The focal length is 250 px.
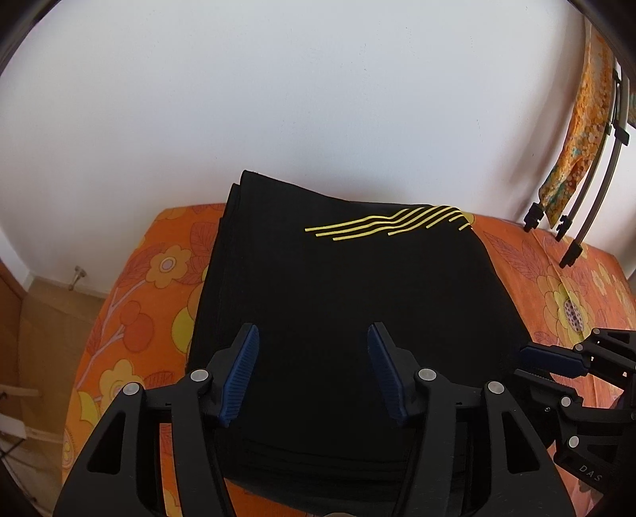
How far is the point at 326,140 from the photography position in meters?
0.25

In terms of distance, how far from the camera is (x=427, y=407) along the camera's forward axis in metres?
0.06

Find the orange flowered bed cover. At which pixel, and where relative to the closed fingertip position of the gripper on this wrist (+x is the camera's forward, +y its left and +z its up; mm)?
(151, 302), offset (73, 163, -4)

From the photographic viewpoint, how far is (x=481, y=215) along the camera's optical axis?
300 mm

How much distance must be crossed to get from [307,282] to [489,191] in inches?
11.79

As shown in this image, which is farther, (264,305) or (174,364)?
(174,364)

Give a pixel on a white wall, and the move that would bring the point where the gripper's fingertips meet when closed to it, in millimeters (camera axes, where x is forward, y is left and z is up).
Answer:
[278,99], offset (84, 37, 209)

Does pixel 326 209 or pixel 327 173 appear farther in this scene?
pixel 327 173

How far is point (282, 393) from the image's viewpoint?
0.12 m

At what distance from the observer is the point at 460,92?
185 mm

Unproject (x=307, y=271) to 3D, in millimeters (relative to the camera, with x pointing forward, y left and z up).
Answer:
(165, 4, -5)

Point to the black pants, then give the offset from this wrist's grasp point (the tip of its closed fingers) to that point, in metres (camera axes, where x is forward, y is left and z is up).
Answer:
(338, 302), offset (0.025, -0.016, 0.010)

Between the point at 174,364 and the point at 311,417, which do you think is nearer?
the point at 311,417

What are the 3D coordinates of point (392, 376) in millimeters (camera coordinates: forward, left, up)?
(75, -27, -39)

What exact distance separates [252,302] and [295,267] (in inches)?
1.54

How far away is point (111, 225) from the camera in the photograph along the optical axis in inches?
13.26

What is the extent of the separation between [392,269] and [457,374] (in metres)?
0.09

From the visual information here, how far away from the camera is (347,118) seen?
22.7 centimetres

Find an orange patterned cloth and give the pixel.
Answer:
(580, 131)

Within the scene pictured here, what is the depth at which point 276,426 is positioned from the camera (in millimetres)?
107

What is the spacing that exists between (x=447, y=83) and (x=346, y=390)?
30.2cm
